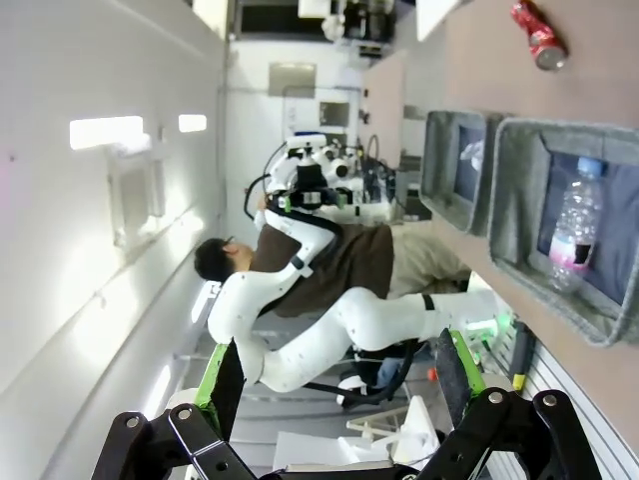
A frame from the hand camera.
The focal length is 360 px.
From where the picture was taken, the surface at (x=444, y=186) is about 0.847 meters away.
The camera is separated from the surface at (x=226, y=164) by 5.857 meters.
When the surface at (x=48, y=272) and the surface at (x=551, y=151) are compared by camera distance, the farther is the surface at (x=48, y=272).
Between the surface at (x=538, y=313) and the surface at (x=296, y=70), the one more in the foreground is the surface at (x=538, y=313).
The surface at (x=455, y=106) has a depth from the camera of 0.802 meters.
